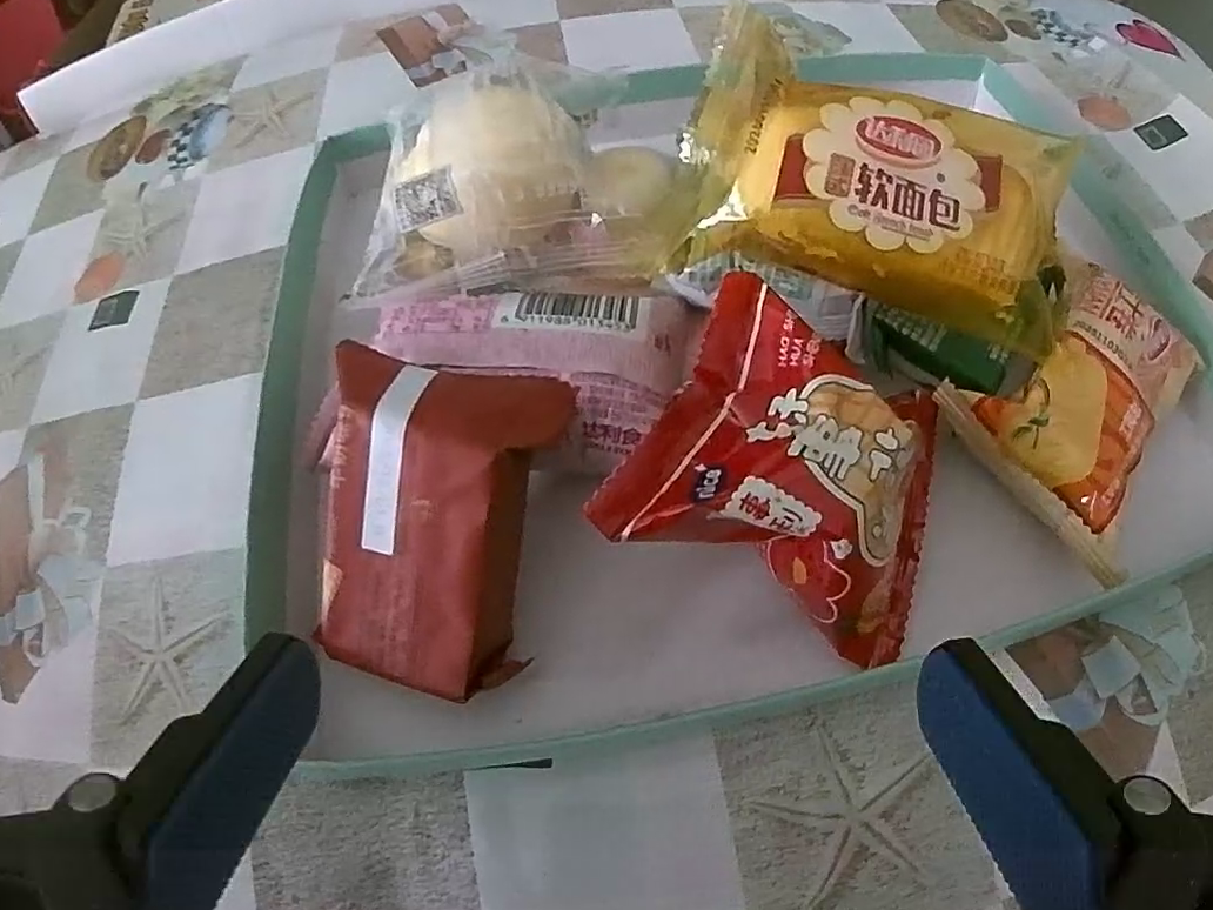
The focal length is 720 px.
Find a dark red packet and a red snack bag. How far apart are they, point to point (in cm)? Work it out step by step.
Dark red packet: pixel (424, 517), depth ~ 15.0 cm
Red snack bag: pixel (777, 482), depth ~ 13.5 cm
Gap across the image ~ 7.2 cm
Depth gap = 15.0 - 13.5 = 1.5 cm
Straight-line distance = sqrt(gap across the image**2 + depth gap**2) = sqrt(7.2**2 + 1.5**2) = 7.4 cm
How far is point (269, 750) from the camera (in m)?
0.084
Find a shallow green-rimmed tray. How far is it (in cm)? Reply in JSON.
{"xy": [272, 447], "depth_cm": 18.8}
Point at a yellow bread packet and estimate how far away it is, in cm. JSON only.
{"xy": [895, 200], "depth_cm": 13.9}
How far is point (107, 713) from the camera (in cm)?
16.8
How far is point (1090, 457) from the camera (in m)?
0.148
